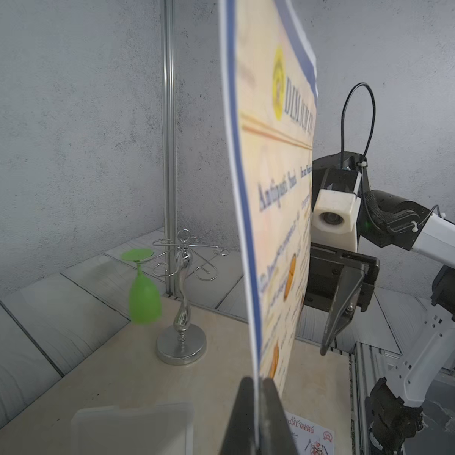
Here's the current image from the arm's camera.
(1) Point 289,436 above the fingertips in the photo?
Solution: no
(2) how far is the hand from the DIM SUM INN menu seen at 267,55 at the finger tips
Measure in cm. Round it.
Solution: 10
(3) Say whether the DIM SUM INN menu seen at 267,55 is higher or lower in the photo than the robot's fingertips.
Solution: higher
